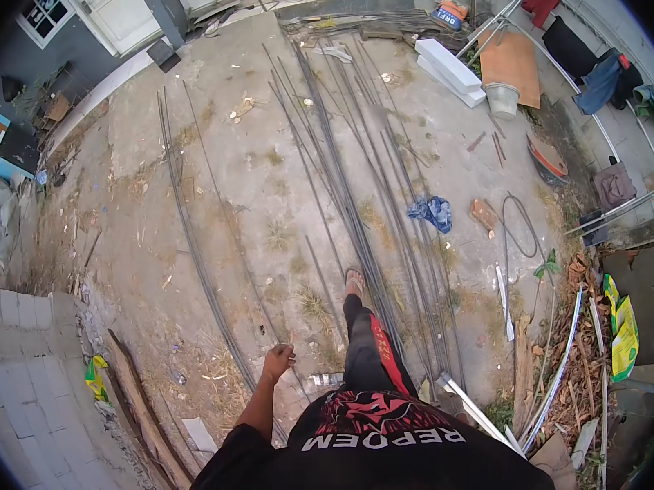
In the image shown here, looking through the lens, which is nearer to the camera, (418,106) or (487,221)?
(487,221)

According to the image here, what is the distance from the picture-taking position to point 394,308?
50.67 inches

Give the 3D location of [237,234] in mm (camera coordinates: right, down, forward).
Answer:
(-525, -64, 1410)

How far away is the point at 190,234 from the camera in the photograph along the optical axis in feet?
4.68

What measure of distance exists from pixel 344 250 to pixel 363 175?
0.45m

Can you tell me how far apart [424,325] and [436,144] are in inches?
43.49

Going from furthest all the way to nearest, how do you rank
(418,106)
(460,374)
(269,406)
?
(418,106), (460,374), (269,406)

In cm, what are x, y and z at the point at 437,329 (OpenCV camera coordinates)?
(61.6, 46.8, 124.8)

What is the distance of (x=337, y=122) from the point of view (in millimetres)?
1458

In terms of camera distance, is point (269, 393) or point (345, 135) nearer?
point (269, 393)

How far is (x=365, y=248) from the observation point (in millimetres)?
1356

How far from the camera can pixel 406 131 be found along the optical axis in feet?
4.62

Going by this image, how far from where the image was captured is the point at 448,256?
1313mm

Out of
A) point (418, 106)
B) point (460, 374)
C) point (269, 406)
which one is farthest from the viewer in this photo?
point (418, 106)

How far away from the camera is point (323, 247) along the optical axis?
1367 millimetres

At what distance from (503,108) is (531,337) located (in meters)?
1.59

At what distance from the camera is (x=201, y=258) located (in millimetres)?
1399

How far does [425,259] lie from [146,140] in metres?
2.23

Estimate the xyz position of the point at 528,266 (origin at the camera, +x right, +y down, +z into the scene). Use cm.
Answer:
(130.7, 13.2, 124.1)

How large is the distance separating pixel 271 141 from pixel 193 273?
3.132 ft

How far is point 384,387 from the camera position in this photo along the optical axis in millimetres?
529

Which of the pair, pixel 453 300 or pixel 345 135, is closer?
pixel 453 300

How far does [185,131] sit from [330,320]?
1.66 metres
